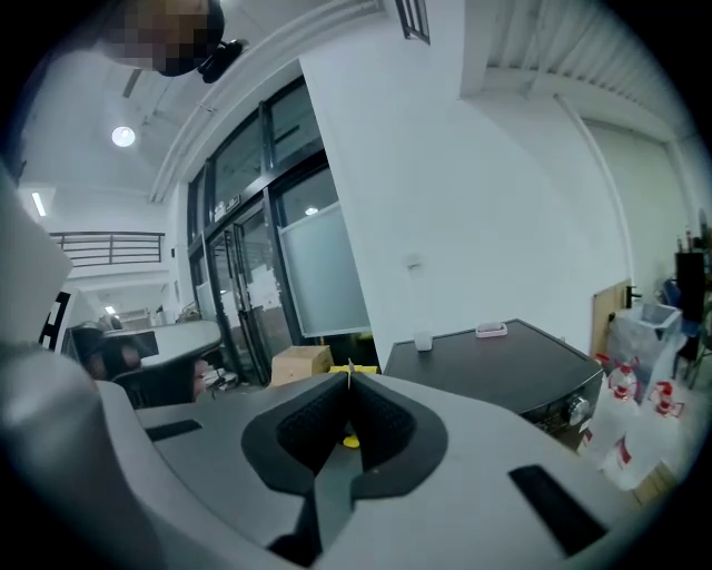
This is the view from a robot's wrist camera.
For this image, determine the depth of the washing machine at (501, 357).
387 mm.

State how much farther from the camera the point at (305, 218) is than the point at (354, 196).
511 mm.

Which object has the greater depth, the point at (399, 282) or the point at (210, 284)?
The point at (210, 284).

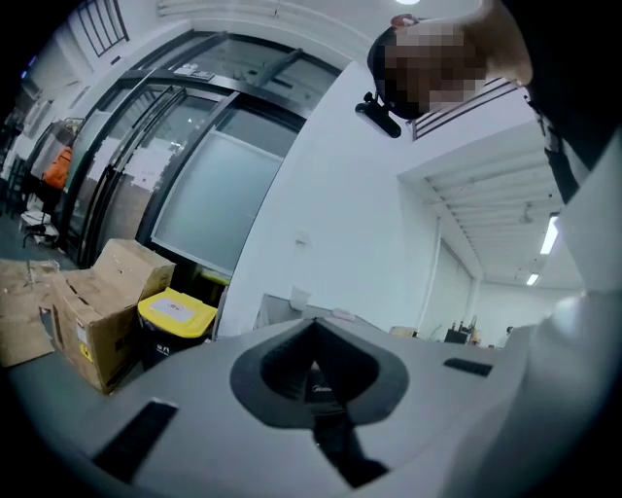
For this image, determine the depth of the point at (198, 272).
1273 mm.

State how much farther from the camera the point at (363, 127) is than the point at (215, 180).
218 mm.

